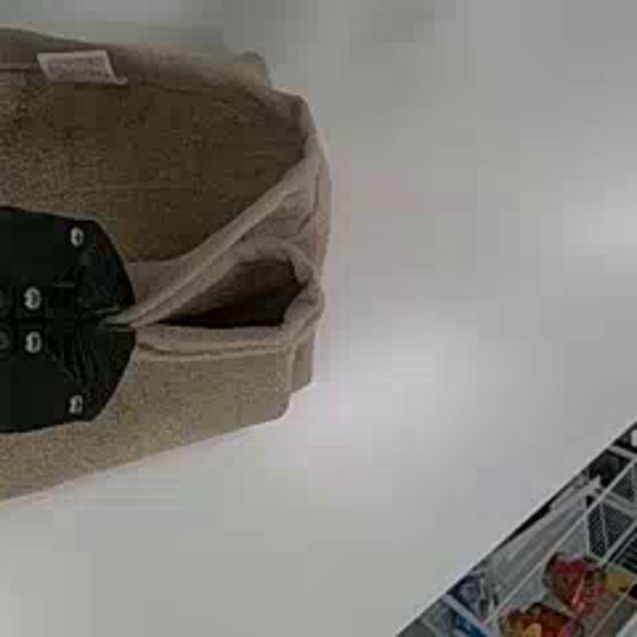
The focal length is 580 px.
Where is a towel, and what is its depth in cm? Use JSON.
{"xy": [163, 149], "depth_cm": 28.0}
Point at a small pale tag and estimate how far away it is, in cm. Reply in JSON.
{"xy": [80, 67], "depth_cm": 24.4}
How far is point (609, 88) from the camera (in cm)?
51.0
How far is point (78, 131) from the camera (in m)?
0.262
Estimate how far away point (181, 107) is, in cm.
27.4
